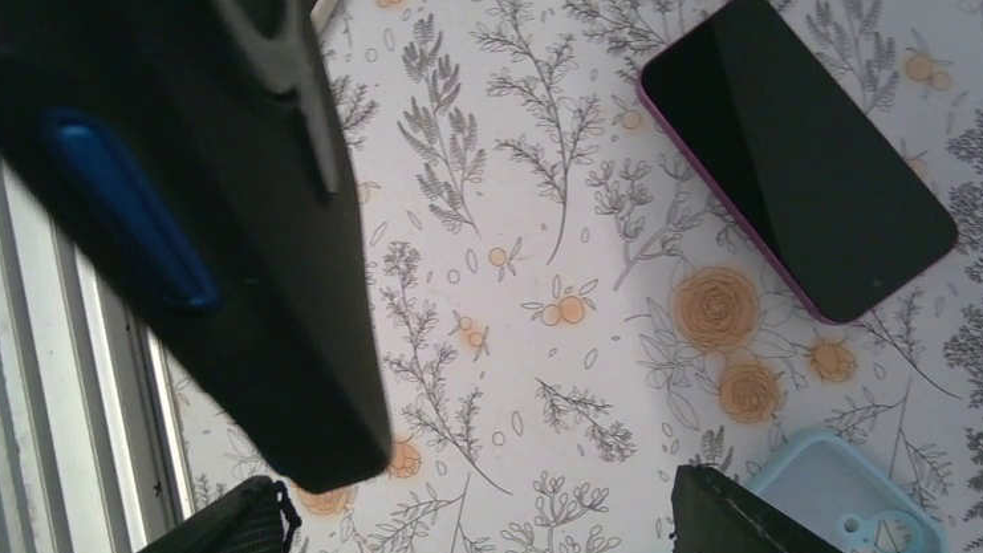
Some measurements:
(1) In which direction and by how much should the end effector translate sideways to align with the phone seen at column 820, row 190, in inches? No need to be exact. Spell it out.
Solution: right by six inches
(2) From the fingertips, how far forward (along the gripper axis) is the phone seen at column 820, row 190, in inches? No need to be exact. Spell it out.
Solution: seven inches
